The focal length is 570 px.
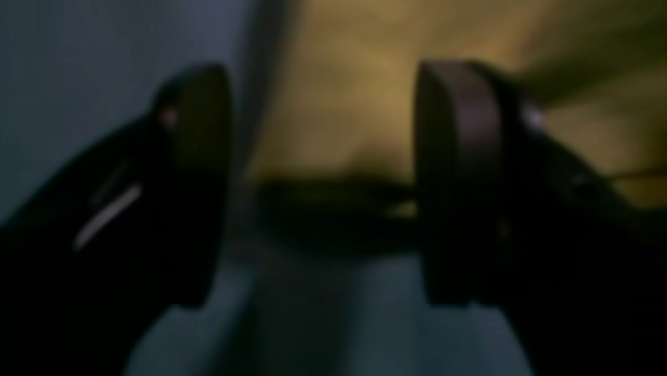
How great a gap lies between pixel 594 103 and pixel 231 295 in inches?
3.91

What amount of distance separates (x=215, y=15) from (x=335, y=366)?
10.2 centimetres

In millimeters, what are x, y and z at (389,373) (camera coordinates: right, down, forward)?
(13, 41, 130)

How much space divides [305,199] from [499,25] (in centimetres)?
6.6

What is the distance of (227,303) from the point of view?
0.141 m

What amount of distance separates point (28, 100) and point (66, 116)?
0.048ft

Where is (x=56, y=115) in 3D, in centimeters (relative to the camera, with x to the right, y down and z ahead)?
(-8.1, -2.1, 16.5)

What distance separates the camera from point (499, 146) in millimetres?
83

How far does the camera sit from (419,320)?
0.132 m

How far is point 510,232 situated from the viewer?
86 mm

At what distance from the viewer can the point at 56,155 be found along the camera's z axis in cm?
16.1

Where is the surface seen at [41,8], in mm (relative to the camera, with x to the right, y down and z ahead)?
(-92, -56, 175)

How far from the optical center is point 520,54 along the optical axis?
137 mm

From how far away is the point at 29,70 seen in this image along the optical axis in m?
0.170

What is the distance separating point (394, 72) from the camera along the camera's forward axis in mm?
139

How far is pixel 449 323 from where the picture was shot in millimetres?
130

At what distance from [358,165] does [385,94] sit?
0.019 m
